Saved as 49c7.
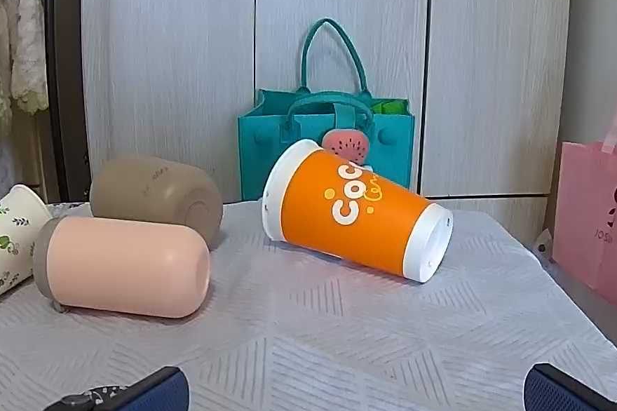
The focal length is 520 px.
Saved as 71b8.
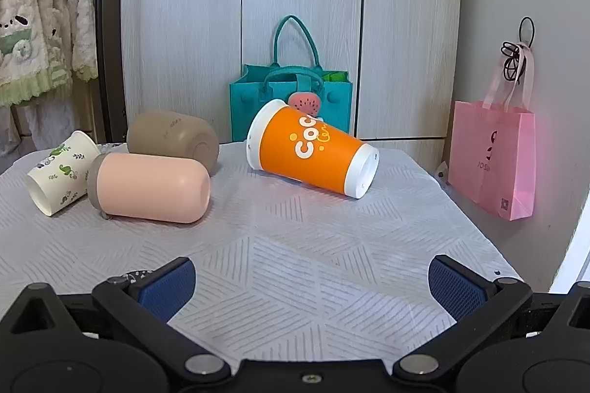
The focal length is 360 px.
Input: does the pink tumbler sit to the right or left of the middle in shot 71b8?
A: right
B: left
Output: B
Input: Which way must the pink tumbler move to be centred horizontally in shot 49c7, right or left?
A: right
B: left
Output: A
